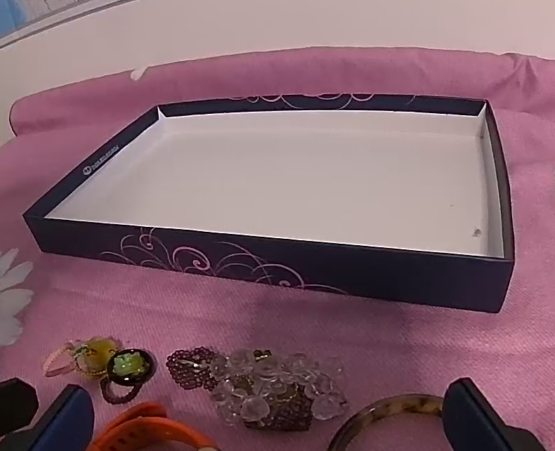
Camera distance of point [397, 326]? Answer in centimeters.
17.5 cm
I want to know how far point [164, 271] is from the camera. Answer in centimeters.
22.4 cm
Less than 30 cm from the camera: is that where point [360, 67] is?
No
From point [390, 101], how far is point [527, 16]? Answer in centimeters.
17.3 cm
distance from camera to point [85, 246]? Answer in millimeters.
239 mm
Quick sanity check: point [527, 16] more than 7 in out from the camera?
Yes
